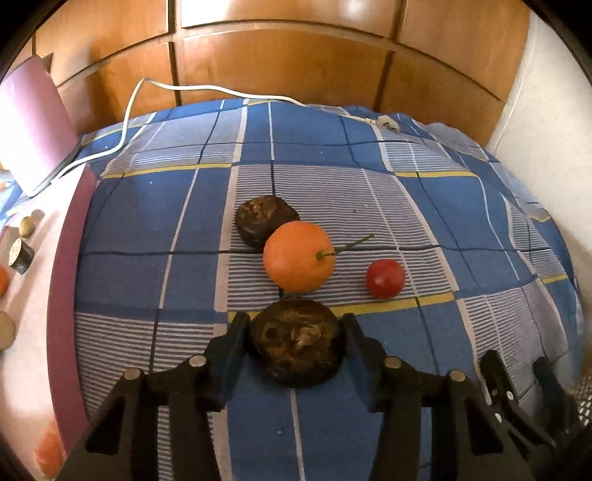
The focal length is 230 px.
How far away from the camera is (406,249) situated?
16.8cm

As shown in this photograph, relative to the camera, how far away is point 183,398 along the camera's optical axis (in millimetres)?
56

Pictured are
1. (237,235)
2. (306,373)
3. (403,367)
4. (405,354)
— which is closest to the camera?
(403,367)

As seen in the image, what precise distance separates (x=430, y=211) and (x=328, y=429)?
8.45 inches

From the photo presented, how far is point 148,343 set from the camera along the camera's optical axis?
0.350 feet

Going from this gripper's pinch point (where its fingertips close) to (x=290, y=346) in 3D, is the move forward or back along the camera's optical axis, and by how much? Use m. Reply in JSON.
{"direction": "back", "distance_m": 0.029}

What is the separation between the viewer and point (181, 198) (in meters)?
0.179

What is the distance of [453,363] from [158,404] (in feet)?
0.549

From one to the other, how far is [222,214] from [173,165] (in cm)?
10.2

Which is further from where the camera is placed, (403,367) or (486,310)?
(486,310)

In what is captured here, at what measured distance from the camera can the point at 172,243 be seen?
15.1cm

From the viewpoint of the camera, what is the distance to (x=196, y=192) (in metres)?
0.184

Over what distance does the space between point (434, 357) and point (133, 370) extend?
0.533ft

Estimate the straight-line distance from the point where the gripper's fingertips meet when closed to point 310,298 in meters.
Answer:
0.016

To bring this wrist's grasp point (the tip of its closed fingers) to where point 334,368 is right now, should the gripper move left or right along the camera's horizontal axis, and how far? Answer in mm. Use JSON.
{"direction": "right", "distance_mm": 20}

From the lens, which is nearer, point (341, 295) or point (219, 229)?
point (341, 295)

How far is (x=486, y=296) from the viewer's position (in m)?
0.146

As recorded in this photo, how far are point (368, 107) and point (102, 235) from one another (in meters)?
0.480

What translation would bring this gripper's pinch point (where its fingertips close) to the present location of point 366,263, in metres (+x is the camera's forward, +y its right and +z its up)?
(0.026, 0.051, 0.031)

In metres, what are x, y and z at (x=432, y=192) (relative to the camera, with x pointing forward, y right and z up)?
(0.221, 0.160, 0.075)

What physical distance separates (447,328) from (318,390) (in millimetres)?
101

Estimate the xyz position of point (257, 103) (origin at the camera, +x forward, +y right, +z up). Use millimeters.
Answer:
(282, -55, 231)

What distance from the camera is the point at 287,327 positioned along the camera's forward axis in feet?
0.349

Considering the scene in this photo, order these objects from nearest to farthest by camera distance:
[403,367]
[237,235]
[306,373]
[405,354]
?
1. [403,367]
2. [306,373]
3. [405,354]
4. [237,235]

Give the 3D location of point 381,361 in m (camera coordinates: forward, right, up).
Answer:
(0.077, 0.034, -0.040)

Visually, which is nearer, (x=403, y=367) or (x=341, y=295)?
(x=403, y=367)

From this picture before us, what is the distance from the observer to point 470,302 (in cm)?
14.2
